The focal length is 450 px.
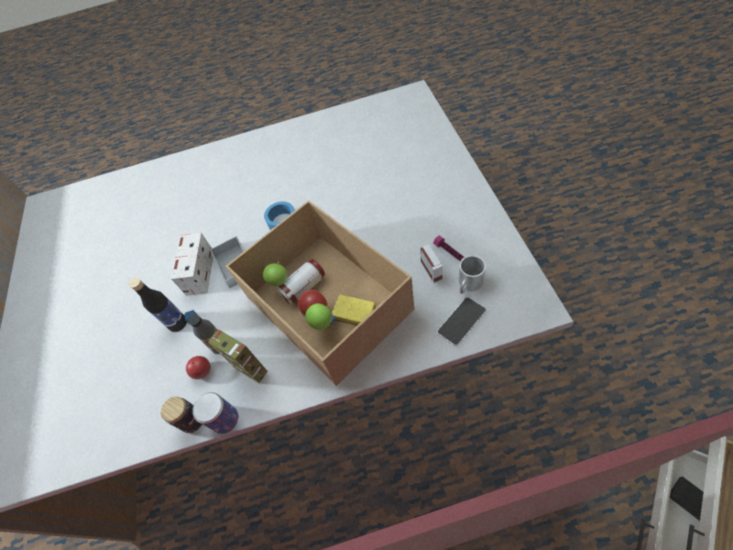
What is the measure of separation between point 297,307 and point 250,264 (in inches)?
7.10

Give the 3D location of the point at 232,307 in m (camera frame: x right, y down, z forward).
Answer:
(-0.398, 0.096, 1.348)

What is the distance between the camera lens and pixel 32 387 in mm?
1291

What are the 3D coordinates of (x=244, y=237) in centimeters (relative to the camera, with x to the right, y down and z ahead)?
(-40.0, -12.1, 148.9)

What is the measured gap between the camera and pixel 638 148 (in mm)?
2486

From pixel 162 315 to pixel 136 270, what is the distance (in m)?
0.32

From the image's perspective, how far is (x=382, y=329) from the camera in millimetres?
1183

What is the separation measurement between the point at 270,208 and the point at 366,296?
1.478 feet

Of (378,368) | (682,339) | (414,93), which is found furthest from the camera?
(682,339)

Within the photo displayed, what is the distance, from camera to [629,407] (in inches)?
70.11

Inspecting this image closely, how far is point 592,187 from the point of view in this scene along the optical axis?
2.38m

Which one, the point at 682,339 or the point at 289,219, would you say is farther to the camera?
the point at 682,339

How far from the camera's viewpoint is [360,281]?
4.379 ft

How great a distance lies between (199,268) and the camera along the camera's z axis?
135.1cm

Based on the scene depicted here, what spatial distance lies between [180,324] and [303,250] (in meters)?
0.42

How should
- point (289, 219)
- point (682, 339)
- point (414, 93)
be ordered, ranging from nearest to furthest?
point (289, 219) < point (414, 93) < point (682, 339)

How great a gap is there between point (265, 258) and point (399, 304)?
419 mm

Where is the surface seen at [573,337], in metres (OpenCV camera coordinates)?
(0.891, 0.271, 1.961)

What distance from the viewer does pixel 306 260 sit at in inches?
55.19

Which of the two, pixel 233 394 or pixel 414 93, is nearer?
pixel 233 394

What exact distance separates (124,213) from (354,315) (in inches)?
38.31

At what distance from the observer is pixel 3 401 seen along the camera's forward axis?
127.7 centimetres
